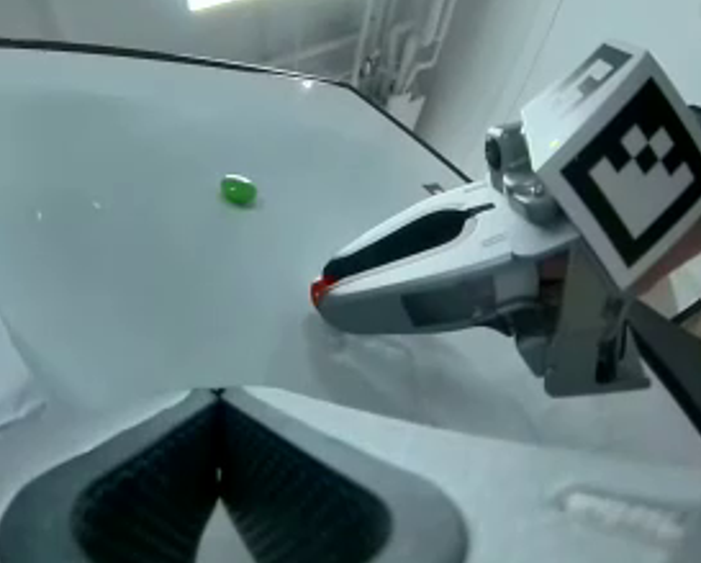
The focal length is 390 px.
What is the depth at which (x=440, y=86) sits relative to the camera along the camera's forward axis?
3.30m

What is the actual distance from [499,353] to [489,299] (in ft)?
0.54

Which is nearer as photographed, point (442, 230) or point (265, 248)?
point (442, 230)

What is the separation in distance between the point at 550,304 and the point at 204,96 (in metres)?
0.38

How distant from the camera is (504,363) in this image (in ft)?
1.07

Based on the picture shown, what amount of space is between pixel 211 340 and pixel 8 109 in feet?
0.80

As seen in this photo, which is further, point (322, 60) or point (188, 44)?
point (322, 60)

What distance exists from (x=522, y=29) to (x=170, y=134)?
3253 mm

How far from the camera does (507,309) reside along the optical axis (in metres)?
0.19

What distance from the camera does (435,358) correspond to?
0.28m

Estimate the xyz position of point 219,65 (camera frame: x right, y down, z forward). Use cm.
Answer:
(-16.9, -30.4, 46.8)

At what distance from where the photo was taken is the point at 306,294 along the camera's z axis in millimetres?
259

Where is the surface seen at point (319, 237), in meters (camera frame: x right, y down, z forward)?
(-0.023, -0.034, 0.309)

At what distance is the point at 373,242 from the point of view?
0.24m

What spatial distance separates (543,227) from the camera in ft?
0.57

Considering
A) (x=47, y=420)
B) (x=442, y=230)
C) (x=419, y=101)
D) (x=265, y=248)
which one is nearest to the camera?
(x=47, y=420)

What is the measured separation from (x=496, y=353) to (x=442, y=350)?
0.209ft

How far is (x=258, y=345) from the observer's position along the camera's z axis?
21.1cm

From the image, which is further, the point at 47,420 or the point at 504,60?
the point at 504,60

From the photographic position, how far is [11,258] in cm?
14.6

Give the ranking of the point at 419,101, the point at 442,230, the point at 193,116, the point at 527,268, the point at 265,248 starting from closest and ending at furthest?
the point at 527,268
the point at 442,230
the point at 265,248
the point at 193,116
the point at 419,101

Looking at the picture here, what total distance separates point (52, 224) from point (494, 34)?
3.46m

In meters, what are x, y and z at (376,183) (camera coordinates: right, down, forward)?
(0.032, -0.107, 0.441)
